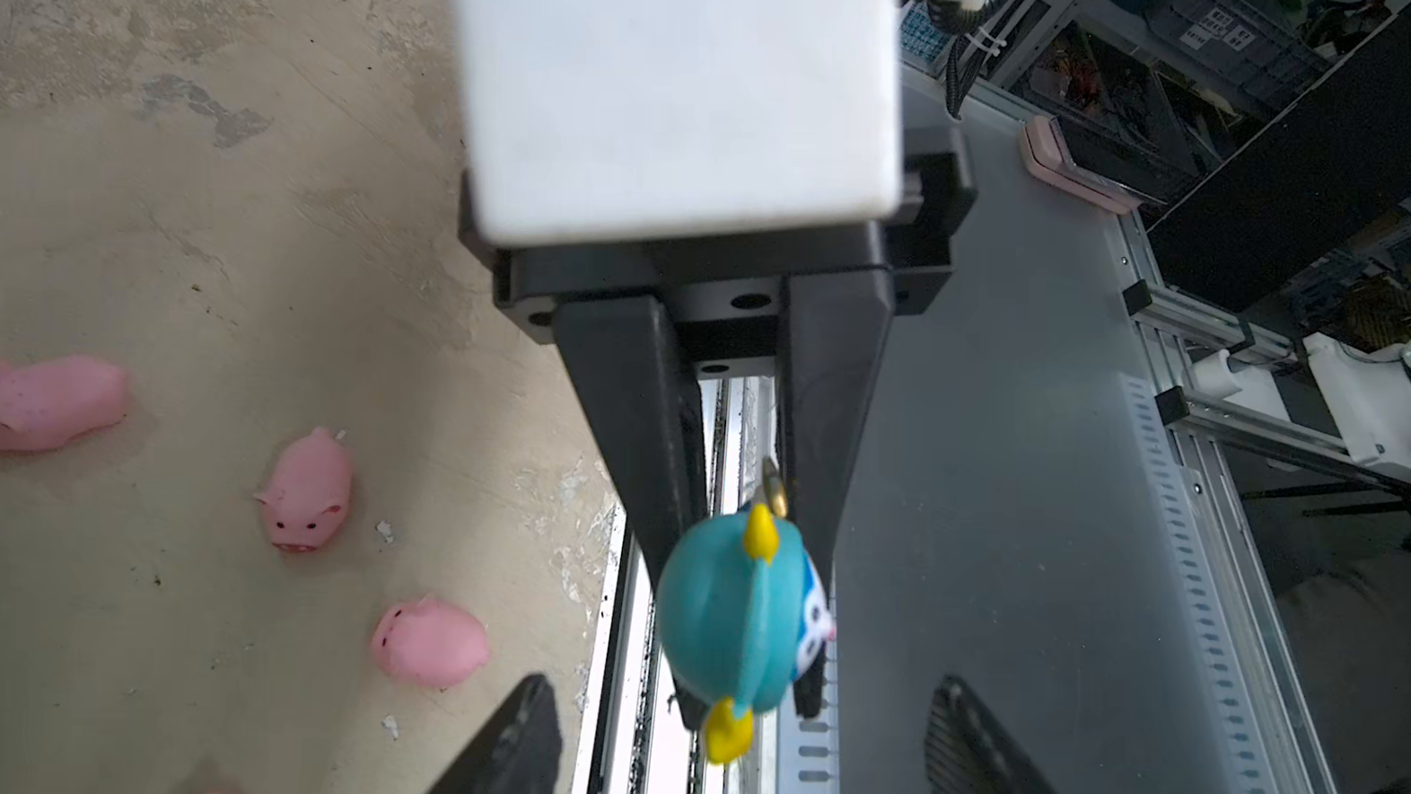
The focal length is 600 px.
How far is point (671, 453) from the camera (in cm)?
11.2
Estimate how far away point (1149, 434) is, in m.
0.59
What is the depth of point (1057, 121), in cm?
69.5
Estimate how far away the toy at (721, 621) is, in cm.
9.4
